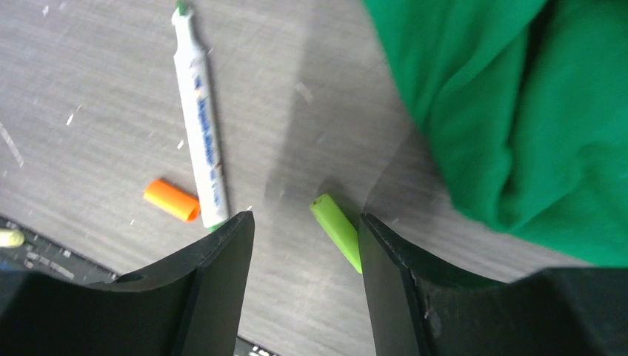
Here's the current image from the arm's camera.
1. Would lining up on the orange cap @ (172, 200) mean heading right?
No
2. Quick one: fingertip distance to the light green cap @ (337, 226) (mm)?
16 mm, roughly.
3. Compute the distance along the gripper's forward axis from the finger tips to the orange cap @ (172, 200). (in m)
Close to 0.024 m.
